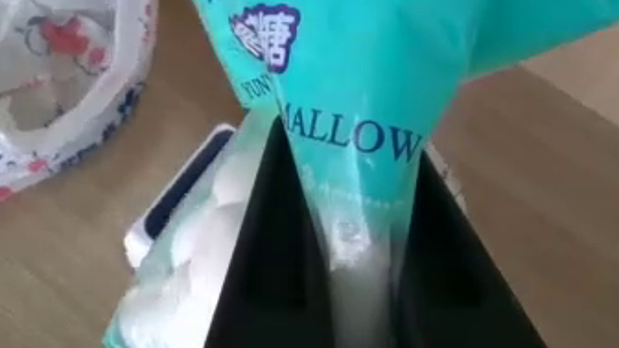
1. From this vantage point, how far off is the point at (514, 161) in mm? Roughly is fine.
approx. 508mm
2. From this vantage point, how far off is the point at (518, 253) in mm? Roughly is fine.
approx. 476mm
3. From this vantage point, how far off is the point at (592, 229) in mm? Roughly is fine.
approx. 492mm
